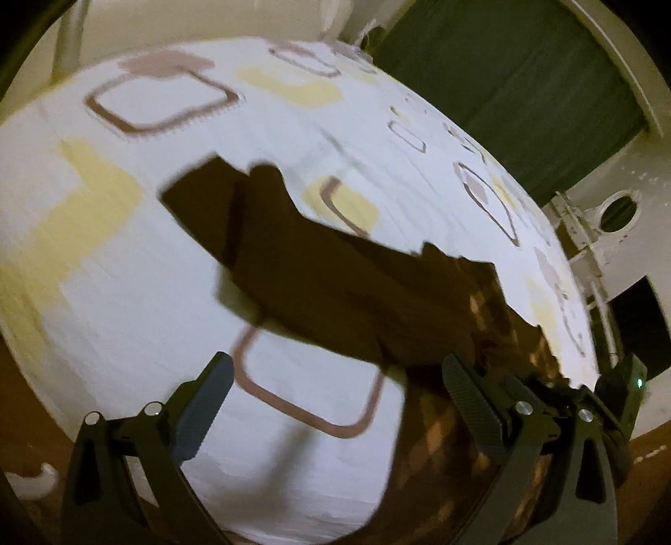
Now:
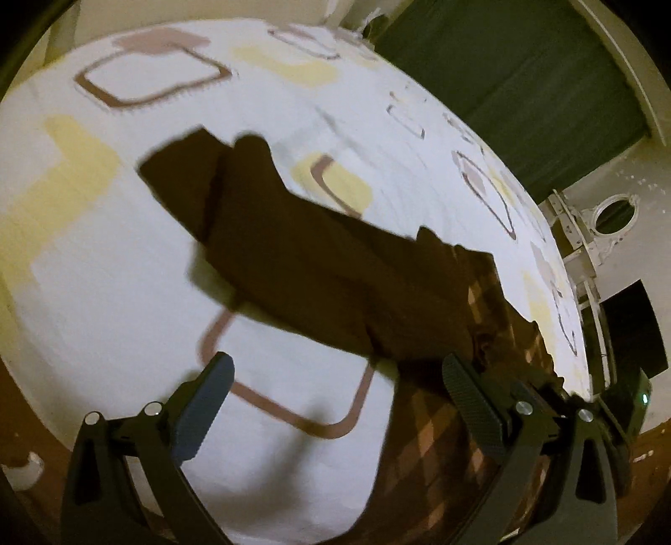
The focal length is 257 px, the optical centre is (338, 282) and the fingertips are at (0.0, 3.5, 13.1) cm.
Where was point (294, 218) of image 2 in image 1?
[308, 241]
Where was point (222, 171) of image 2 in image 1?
[240, 198]
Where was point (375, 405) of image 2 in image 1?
[386, 408]
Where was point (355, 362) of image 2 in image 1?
[368, 369]
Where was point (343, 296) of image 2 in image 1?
[355, 310]
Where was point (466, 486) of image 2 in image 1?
[469, 485]
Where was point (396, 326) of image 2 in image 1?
[403, 336]
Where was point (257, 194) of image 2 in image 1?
[274, 220]
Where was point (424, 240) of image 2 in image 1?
[428, 255]
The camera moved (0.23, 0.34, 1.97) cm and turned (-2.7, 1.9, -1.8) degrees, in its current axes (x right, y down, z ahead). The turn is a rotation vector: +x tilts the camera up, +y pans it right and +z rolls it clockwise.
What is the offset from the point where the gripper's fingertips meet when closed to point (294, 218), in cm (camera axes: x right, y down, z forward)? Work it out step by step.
Same point in image 1: (308, 241)
Lens distortion: small
Corrected for the turn = (308, 241) rotated by (2.7, -1.9, 1.8) degrees = (301, 227)
Shift in y = 227 - 218 = 9 px, too small to triangulate
Depth by eye: about 18.0 cm
Right of the camera: about -3.2 cm
Down from the camera: about -4.6 cm
From the fingertips = (right, down, depth) - fingertips = (-3.2, -4.6, 18.0) - (0.0, 3.5, 13.1) = (-3.2, -8.1, 4.9) cm
Is that point where the fingertips would close? no
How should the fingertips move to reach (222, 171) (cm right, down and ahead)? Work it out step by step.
Same point in image 1: (240, 198)
Lens distortion: too large to triangulate
Depth by eye: about 16.4 cm
Right of the camera: about -8.6 cm
Down from the camera: about -8.3 cm
From the fingertips = (right, down, depth) - fingertips = (-8.6, -8.3, 16.4) - (0.0, 3.5, 13.1) = (-8.6, -11.8, 3.3) cm
Is that point where the fingertips would close? no
